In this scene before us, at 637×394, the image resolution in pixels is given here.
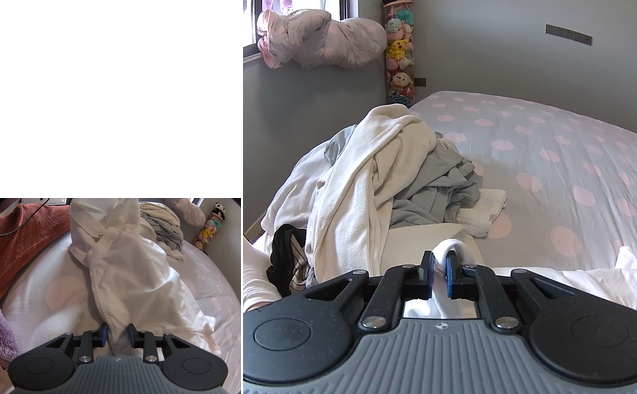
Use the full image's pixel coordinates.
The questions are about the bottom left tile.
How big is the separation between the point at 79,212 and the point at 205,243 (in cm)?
223.1

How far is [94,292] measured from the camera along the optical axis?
13.6cm

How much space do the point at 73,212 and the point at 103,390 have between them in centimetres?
24.4

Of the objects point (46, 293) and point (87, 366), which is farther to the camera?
point (46, 293)

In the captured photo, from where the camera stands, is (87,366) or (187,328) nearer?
(87,366)

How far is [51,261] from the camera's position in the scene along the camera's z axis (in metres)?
0.20

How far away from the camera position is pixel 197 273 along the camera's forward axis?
15.11 inches

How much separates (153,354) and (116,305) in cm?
8.3

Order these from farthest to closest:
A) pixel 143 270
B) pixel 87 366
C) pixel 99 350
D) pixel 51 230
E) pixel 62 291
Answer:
1. pixel 51 230
2. pixel 62 291
3. pixel 143 270
4. pixel 99 350
5. pixel 87 366

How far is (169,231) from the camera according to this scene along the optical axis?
340 mm

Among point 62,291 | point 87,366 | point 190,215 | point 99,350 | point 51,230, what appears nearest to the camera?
point 87,366

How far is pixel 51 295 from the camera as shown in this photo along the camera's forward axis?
0.522 ft

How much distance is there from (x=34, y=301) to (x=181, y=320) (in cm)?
21.9

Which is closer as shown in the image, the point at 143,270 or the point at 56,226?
the point at 143,270

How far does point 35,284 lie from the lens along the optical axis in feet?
0.52

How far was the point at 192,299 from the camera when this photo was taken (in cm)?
17.2

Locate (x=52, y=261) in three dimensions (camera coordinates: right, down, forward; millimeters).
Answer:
(-140, -79, 198)

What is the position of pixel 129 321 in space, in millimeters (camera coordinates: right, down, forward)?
(13, 26, 131)

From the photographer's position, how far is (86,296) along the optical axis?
0.581ft

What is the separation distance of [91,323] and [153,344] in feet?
0.33

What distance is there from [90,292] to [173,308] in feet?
0.43

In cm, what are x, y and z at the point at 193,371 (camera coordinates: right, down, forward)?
(3.9, 3.7, 3.9)

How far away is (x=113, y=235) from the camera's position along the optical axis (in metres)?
0.16
